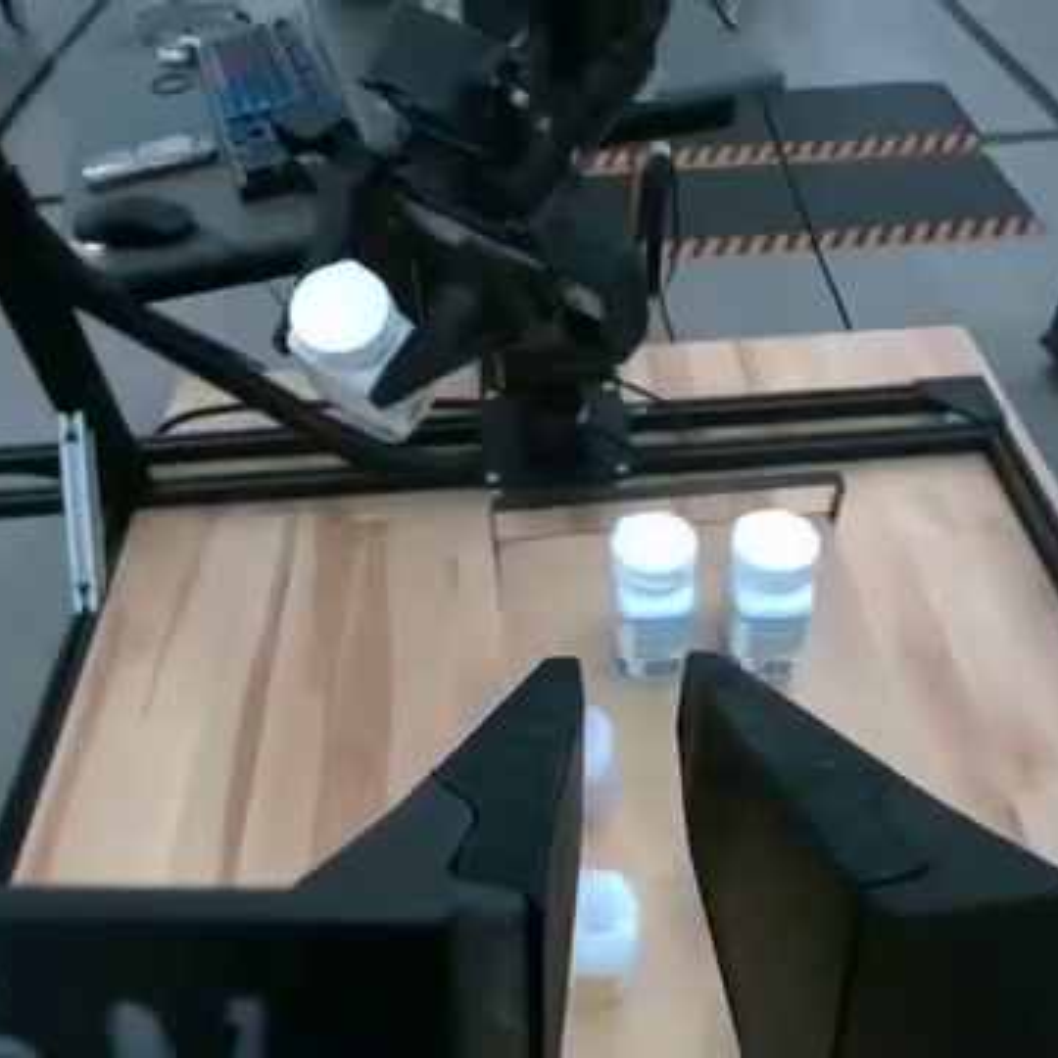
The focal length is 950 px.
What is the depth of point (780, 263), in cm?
251.5
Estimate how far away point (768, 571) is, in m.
0.443
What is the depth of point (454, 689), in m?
0.670
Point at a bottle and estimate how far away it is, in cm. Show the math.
Position in the image: (680, 589)
Edges: (612, 595), (697, 595)
Apparent size = 697 - 612 = 85 px
Physical size ≈ 4.1 cm
Distance = focal length * physical size / apparent size = 950 * 4.1 / 85 = 45.8 cm
